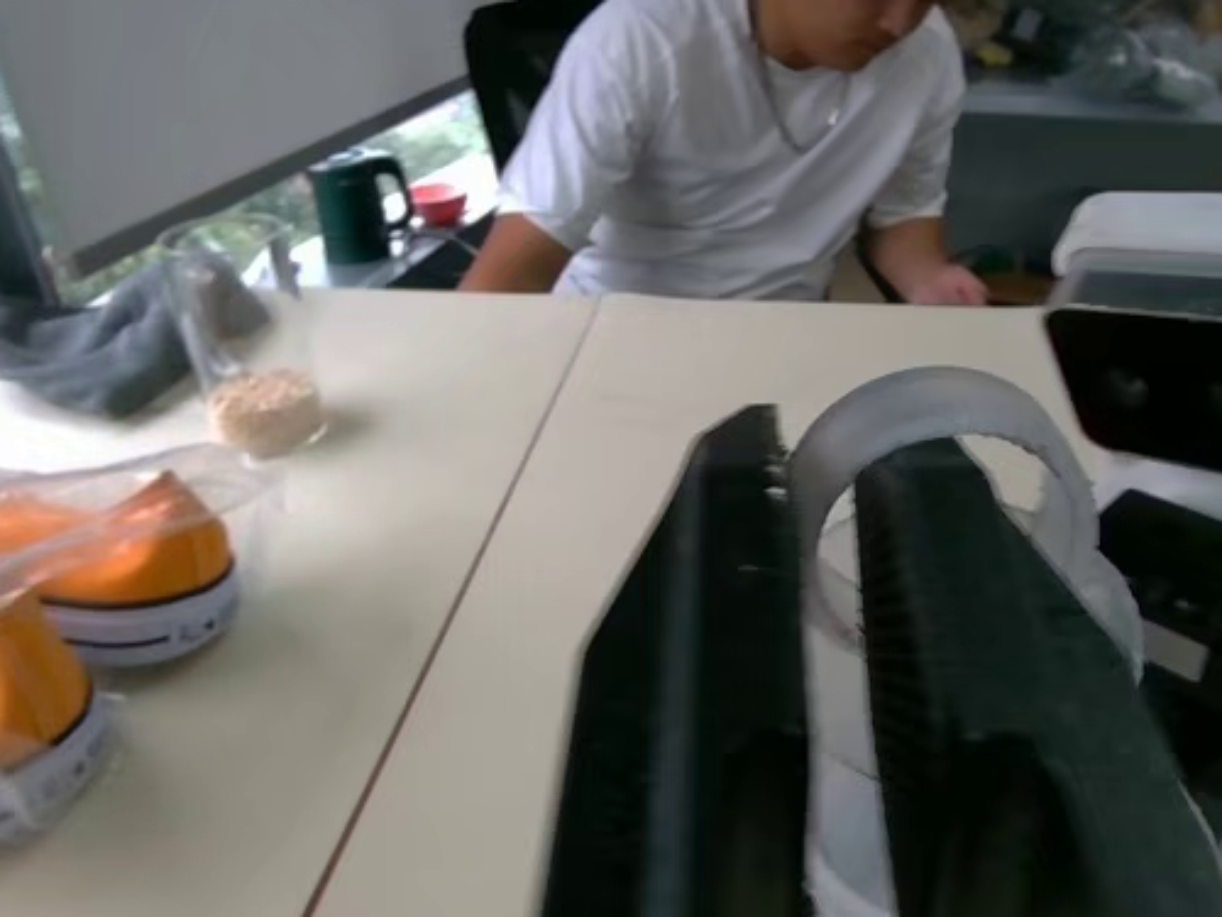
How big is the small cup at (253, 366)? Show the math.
True size ≈ 13.6 cm
Endpoints: (216, 218), (275, 453)
Size in the image = √((275 - 216)² + (453 - 218)²) = 242 px
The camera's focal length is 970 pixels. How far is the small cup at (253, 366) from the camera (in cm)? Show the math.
Distance = focal length × true size / size in the image = 970 × 13.6 / 242 = 54.5 cm
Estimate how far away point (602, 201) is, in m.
0.991
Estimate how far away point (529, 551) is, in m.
0.466
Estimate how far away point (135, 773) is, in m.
0.351
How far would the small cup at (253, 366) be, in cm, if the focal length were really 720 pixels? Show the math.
Distance = focal length × true size / size in the image = 720 × 13.6 / 242 = 40.5 cm
